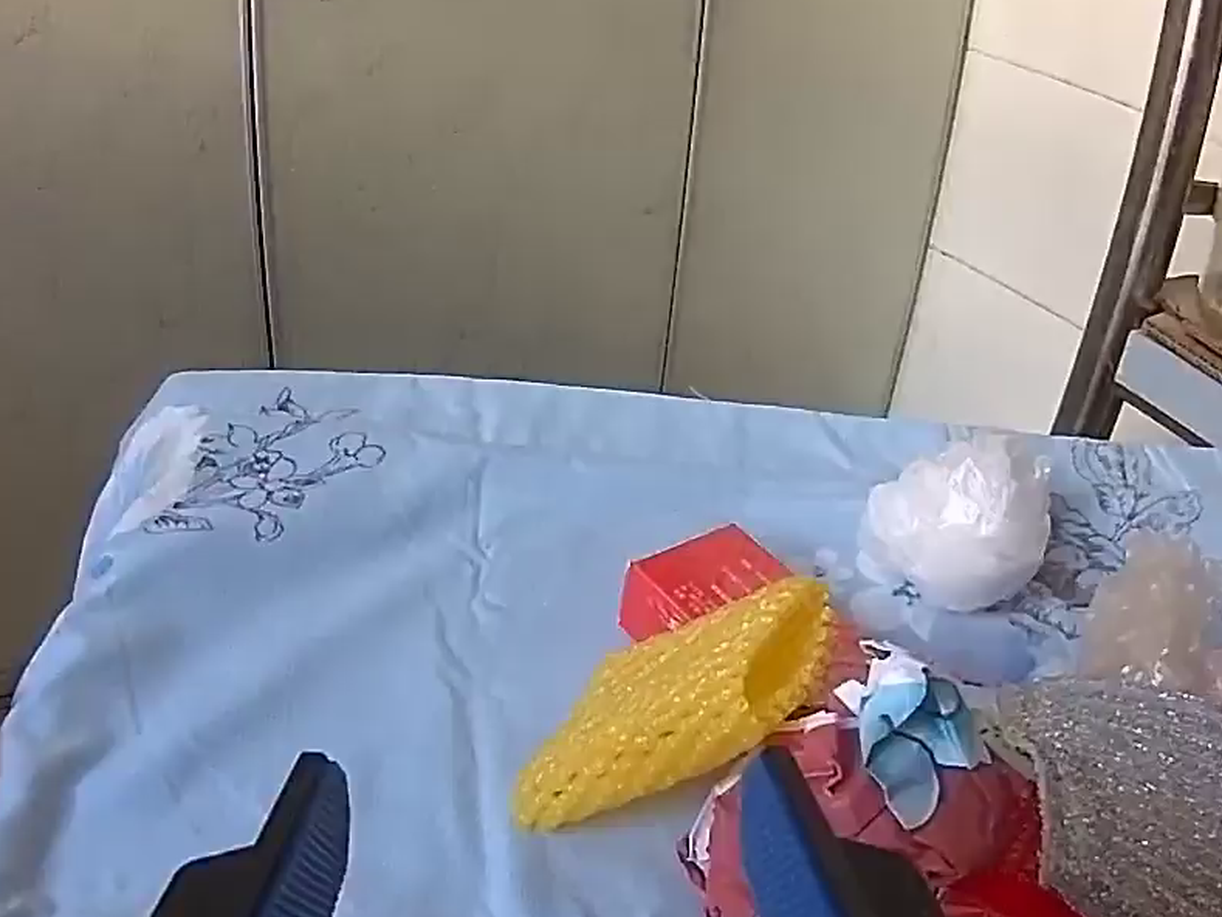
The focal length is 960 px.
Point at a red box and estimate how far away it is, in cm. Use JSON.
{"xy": [697, 575], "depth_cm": 27.4}
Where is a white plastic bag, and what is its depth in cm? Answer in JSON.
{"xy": [961, 521], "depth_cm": 28.0}
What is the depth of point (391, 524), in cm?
31.3
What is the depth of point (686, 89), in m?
0.792
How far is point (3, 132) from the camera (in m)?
0.543
